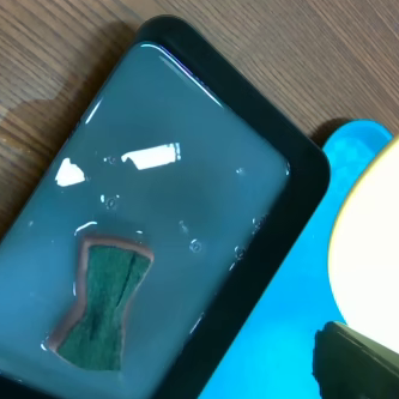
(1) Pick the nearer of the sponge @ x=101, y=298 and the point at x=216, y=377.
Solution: the sponge @ x=101, y=298
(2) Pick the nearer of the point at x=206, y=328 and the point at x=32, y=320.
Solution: the point at x=32, y=320
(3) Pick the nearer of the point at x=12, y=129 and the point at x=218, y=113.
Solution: the point at x=12, y=129
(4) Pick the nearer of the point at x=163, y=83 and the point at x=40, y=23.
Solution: the point at x=40, y=23
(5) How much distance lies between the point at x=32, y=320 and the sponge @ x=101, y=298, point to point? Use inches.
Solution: 2.1 inches
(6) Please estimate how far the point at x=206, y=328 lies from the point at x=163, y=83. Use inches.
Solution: 7.6 inches
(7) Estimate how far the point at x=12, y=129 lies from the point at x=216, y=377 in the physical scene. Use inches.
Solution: 10.4 inches
